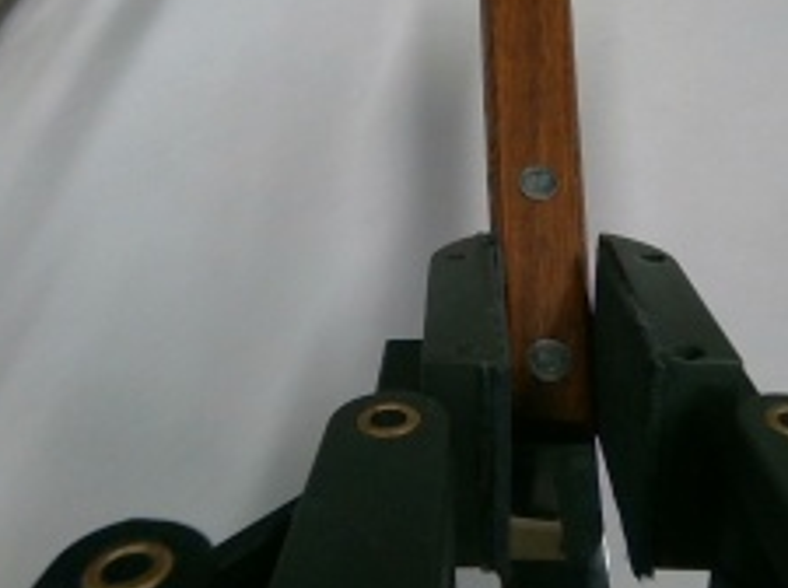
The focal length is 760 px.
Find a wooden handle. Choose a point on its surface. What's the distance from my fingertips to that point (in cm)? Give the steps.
Where the fingertips would meet: at (544, 302), depth ≈ 11.4 cm
Wooden handle: at (537, 229), depth ≈ 9.5 cm
Ahead = object depth - fingertip depth = 9.5 - 11.4 = -1.9 cm
Right of the fingertips ≈ -0.2 cm
Down from the fingertips ≈ -1.0 cm
Distance = sqrt(ahead^2 + right^2 + down^2) = sqrt((-1.9)^2 + (-0.2)^2 + (-1.0)^2) = 2.2 cm
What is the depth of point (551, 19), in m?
0.109
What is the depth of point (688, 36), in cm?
18.2
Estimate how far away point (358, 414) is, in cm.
6.9
